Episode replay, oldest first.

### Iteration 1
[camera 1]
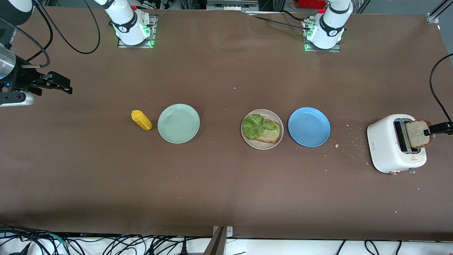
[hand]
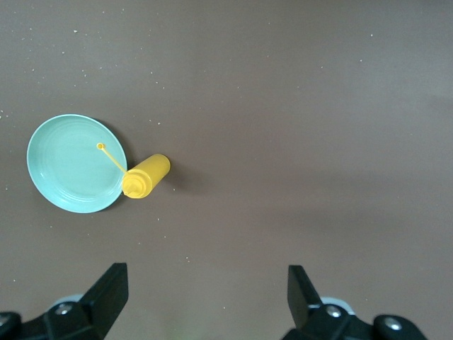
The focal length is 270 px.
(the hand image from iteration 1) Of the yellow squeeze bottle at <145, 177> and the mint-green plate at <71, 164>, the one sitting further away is the mint-green plate.
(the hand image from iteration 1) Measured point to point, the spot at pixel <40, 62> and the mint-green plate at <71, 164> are 20.2 cm apart.

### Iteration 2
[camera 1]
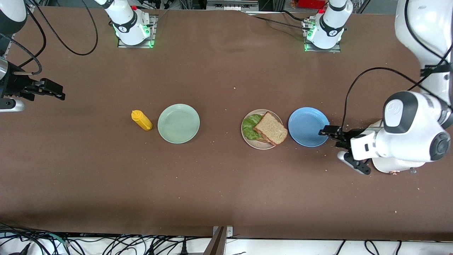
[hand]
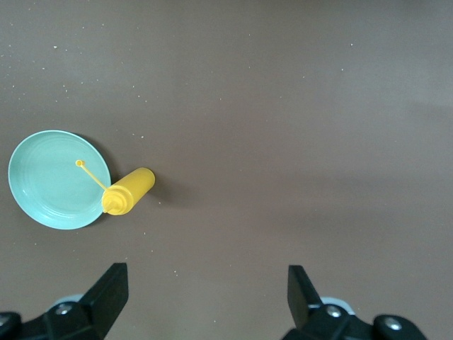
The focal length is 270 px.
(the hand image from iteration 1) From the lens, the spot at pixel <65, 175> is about 55.8 cm away.
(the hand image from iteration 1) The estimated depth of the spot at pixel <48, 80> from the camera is 52.3 cm.
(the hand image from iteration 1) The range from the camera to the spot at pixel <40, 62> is 51.5 cm.
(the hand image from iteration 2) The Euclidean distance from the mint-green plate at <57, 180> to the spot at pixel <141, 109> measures 22.6 cm.
